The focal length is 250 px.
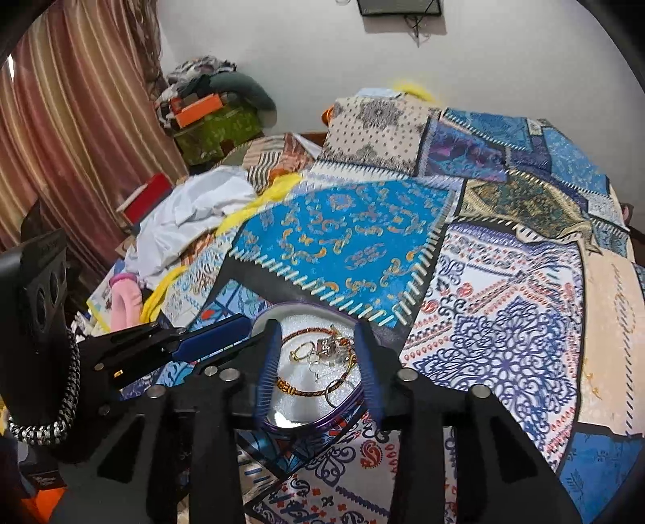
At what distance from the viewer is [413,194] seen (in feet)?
1.08

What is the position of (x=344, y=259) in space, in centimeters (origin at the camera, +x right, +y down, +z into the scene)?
(3.1, -0.8, 25.5)

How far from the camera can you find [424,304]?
0.661 feet

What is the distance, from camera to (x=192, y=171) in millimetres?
1540

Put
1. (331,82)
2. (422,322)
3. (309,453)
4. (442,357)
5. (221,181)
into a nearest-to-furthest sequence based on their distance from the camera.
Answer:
(309,453) < (442,357) < (422,322) < (221,181) < (331,82)

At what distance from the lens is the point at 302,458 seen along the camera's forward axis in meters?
0.14

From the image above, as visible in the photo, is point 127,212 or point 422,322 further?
point 127,212

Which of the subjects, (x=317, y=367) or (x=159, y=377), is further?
(x=159, y=377)

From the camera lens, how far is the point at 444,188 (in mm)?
335

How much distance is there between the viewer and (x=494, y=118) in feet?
1.55

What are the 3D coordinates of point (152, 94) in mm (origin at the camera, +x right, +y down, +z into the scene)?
(-1218, -1290, 1228)

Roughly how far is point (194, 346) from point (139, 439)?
9.9 centimetres

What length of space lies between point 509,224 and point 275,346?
0.923ft

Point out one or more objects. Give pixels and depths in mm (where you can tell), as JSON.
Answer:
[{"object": "striped curtain", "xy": [81, 121]}, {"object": "piled green box", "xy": [218, 125], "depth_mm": 1222}, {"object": "bracelet", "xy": [302, 389]}]

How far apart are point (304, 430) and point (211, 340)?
0.272 ft

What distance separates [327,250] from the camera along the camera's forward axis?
0.26 meters

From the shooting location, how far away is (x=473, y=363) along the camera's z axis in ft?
0.43

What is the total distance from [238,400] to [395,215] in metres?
0.27
